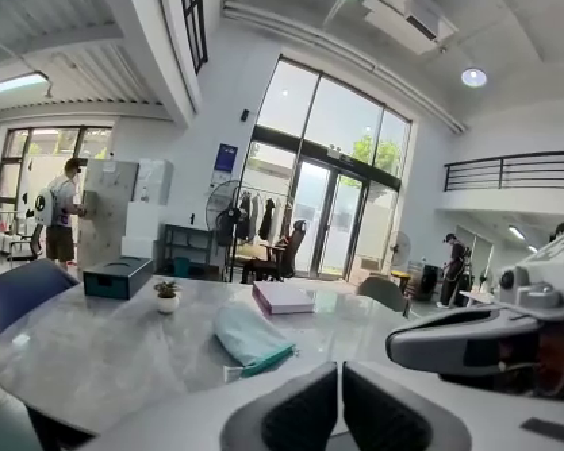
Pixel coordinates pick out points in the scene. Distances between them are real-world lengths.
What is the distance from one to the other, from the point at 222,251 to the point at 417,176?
14.566 feet

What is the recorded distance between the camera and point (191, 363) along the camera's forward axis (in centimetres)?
32.3

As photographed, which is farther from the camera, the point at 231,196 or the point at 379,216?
the point at 379,216

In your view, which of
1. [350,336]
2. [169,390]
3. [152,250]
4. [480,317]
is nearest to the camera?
[480,317]

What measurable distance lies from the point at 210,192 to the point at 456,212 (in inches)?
219.09

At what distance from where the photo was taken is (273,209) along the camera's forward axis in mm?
3497

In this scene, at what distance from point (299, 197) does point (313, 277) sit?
162.1cm

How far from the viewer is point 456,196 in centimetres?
377.1

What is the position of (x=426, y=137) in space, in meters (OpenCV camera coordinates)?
(3.390, -2.380, 4.115)

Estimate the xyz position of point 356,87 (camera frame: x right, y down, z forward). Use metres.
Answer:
(1.448, -3.151, 3.995)

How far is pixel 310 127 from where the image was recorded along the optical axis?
3.908m

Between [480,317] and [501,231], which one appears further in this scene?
[501,231]

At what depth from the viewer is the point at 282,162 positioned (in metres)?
3.863

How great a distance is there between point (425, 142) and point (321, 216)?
3269 millimetres

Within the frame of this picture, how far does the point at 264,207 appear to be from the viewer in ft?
11.632

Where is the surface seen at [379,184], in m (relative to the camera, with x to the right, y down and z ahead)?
(2.111, -0.990, 4.200)

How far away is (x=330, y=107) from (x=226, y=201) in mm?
2804

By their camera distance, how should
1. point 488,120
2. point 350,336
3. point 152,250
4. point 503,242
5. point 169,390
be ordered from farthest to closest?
point 503,242, point 488,120, point 152,250, point 350,336, point 169,390

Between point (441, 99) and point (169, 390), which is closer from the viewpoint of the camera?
point (169, 390)

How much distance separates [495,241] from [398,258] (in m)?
3.403

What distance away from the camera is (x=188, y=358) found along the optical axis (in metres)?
0.337

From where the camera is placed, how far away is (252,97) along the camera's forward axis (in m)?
3.497

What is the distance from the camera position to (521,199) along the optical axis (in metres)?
2.278
